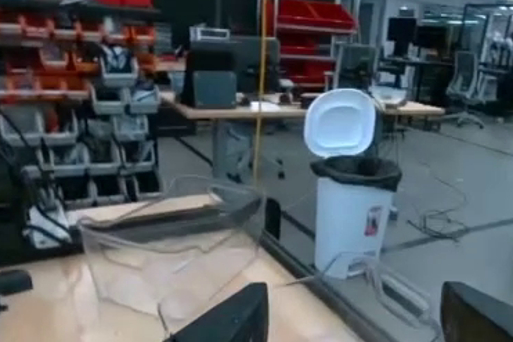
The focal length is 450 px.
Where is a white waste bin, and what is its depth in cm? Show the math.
Location: (358, 179)
Edges: (318, 185), (400, 178)
Apparent span = √((400 − 318)² + (185 − 178)²) = 82 px
True span ≈ 42.0 cm
Depth = focal length × true span ÷ apparent span = 450 × 42.0 ÷ 82 = 230.5 cm
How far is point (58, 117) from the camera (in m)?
2.090
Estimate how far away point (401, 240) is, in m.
2.888
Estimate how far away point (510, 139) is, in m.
5.603
